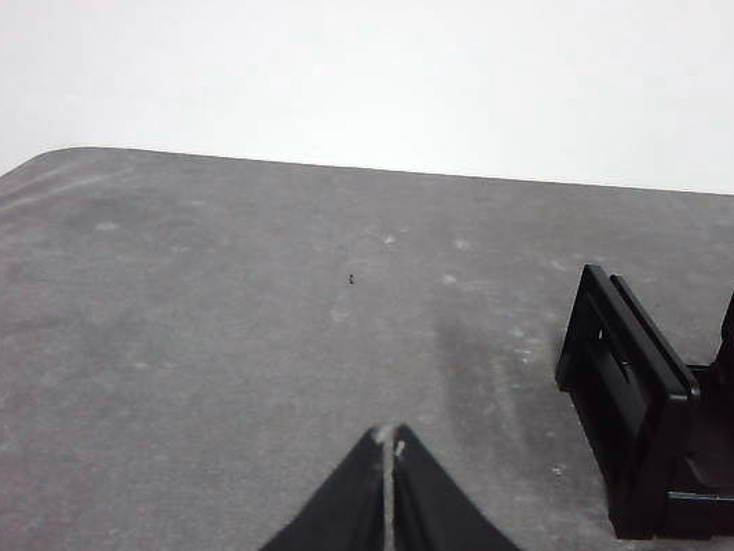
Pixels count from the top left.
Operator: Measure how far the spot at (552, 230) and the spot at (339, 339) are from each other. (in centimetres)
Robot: Approximately 29cm
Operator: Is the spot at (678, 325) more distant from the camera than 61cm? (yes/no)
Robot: No
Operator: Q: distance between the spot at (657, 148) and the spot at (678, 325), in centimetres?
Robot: Approximately 33cm
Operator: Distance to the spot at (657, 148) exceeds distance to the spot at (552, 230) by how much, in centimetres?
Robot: Approximately 11cm
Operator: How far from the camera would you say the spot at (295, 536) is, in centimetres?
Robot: Approximately 8cm
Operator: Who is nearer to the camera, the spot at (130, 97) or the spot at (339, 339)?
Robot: The spot at (339, 339)
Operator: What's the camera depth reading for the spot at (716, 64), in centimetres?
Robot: Approximately 66cm
